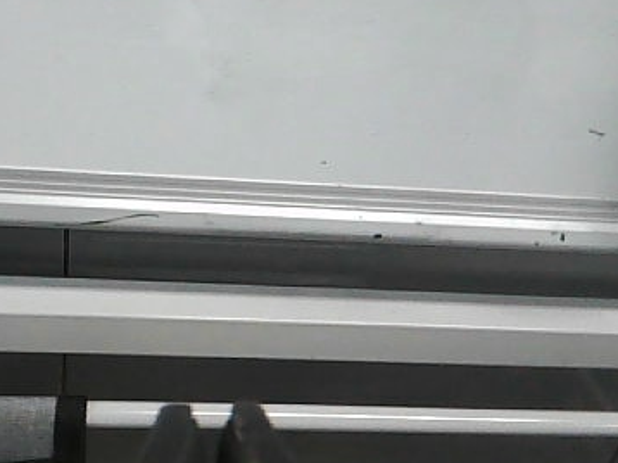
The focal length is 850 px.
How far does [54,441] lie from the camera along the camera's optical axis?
1.053 ft

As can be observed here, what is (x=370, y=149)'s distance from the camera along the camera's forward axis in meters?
0.272

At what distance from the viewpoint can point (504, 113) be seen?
10.68 inches

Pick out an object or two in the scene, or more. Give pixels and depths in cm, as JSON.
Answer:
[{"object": "whiteboard", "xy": [180, 14], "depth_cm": 23.4}]

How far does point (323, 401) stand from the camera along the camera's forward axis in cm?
35.1

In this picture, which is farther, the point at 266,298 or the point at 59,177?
the point at 266,298

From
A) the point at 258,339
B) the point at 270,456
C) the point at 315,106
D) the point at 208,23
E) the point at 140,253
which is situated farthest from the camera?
the point at 258,339

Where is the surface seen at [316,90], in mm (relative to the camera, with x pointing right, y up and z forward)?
(2, 42, 256)

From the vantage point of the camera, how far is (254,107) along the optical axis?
0.838 ft

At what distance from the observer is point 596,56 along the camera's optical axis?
0.869 feet

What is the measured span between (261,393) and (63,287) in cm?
9.5

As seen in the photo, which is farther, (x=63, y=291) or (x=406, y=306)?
(x=406, y=306)

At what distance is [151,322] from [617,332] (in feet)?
0.569

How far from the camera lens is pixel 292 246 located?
29.0 centimetres

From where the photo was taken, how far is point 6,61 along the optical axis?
0.233 meters

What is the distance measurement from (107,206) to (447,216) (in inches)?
4.42

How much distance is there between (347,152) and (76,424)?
0.497 ft

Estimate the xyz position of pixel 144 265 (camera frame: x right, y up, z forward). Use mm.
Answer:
(-57, -12, 292)
